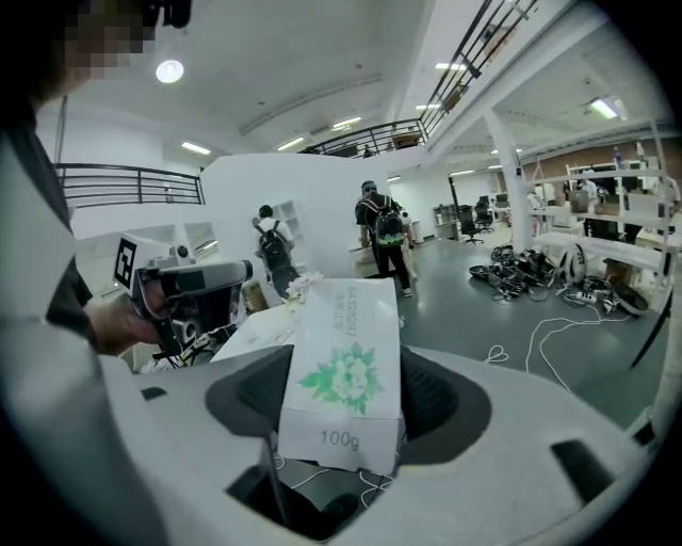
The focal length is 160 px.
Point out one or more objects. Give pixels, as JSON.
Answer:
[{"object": "carton", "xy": [346, 351]}]

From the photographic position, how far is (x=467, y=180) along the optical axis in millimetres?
5034

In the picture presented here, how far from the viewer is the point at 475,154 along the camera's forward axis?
3.252m

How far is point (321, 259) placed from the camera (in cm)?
299.0

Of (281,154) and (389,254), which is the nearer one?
(389,254)

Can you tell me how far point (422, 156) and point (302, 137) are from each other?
497.8 cm

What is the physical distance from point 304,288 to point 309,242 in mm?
2422

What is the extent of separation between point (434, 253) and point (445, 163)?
364.6 centimetres

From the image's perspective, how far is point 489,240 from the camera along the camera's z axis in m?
3.591

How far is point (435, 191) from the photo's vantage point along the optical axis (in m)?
4.691

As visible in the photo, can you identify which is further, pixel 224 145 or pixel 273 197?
pixel 224 145

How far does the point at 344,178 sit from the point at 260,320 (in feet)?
8.742

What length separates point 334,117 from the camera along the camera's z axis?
5.120 meters

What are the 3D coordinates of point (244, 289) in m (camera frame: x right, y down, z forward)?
(-1.771, 0.402, 2.621)

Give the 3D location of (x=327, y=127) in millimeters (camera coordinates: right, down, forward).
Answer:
(-636, -5826, 5448)

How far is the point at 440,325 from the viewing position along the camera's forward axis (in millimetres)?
1336

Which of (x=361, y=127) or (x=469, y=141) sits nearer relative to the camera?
(x=469, y=141)

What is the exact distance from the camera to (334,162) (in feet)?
8.503
